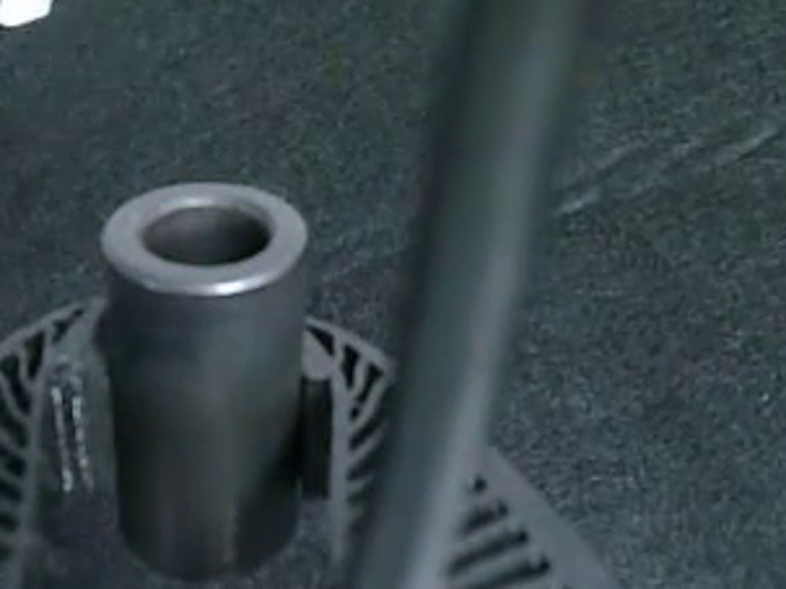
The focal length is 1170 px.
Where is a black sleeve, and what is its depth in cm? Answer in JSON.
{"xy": [206, 325], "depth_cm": 10.3}
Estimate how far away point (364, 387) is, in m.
0.116
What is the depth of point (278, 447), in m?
0.115
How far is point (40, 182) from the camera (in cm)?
27.2
